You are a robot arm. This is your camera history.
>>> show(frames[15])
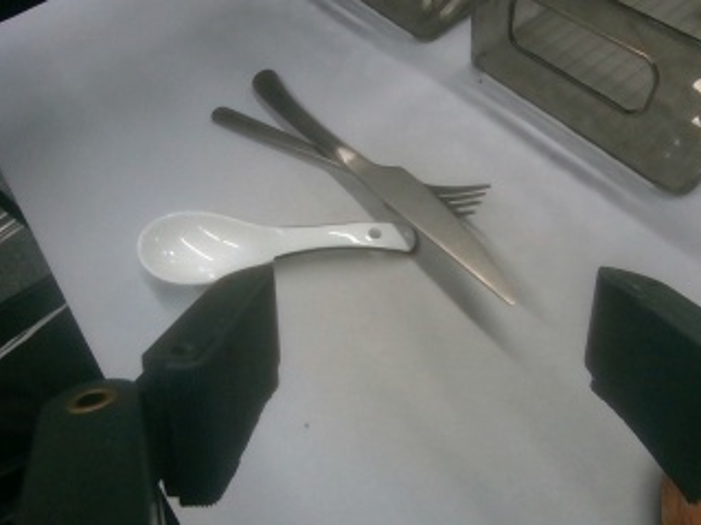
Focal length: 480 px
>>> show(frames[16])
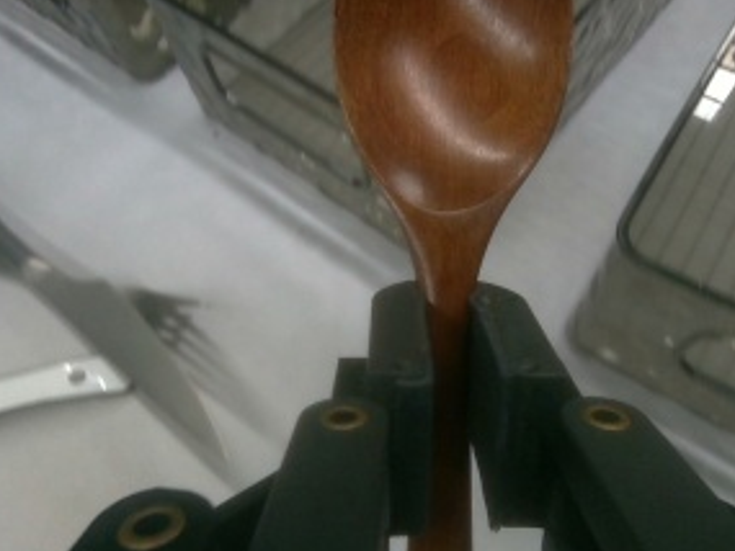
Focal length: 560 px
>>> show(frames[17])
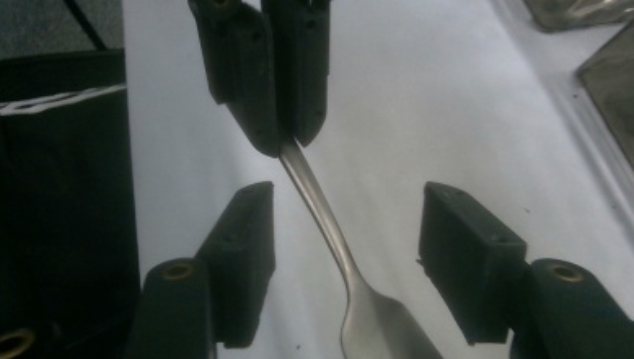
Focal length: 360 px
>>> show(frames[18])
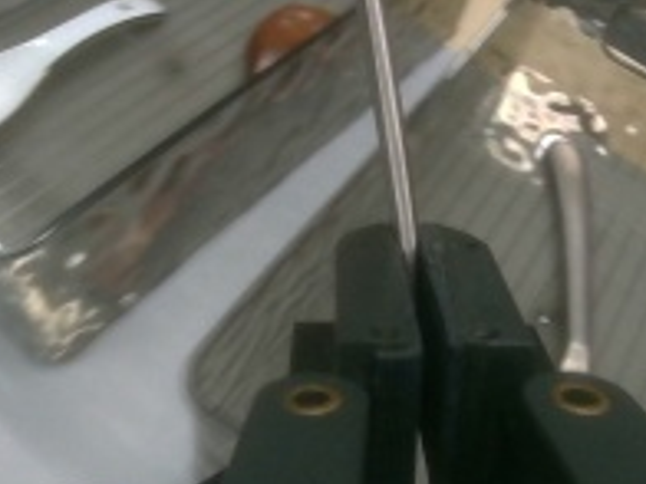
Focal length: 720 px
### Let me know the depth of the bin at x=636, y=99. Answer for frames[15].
8.0 inches

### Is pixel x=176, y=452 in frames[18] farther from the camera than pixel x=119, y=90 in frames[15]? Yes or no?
No

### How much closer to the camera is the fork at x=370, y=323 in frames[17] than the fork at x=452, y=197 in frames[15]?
6.5 inches

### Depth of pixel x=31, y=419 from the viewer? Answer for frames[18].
9.2 inches

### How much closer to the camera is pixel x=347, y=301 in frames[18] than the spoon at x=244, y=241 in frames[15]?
6.3 inches

